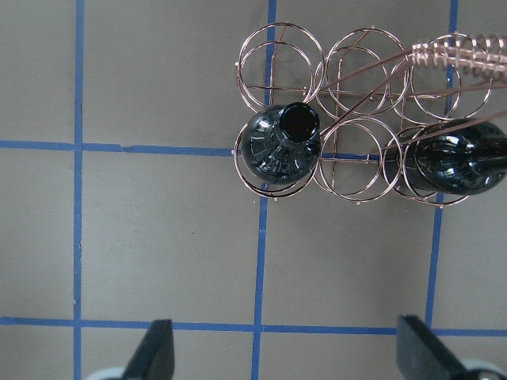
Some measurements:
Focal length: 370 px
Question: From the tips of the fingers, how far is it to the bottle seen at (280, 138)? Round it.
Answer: The fingertips are 12 cm from the bottle seen at (280, 138).

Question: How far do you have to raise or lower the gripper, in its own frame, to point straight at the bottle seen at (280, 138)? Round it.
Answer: For the arm to point straight at the bottle seen at (280, 138), its up/down shift in the end effector's frame is 8 cm up.

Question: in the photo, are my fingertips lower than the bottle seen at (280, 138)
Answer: Yes.

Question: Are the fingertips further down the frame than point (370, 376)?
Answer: No.

